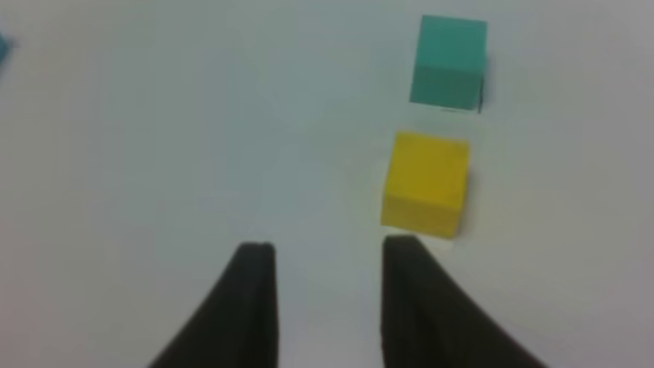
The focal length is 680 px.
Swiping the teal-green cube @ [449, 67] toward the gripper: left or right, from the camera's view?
Left
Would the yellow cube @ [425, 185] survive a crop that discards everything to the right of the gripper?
No
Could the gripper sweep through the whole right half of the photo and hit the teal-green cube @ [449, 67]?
Yes
